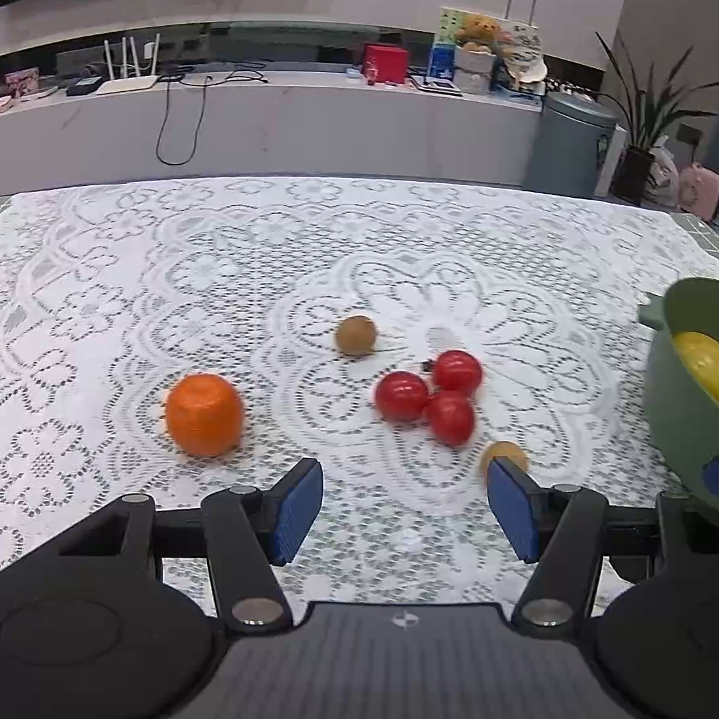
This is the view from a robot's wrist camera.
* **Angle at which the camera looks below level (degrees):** 43°
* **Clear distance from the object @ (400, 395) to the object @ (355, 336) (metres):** 0.038 m
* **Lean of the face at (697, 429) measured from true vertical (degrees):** 13°
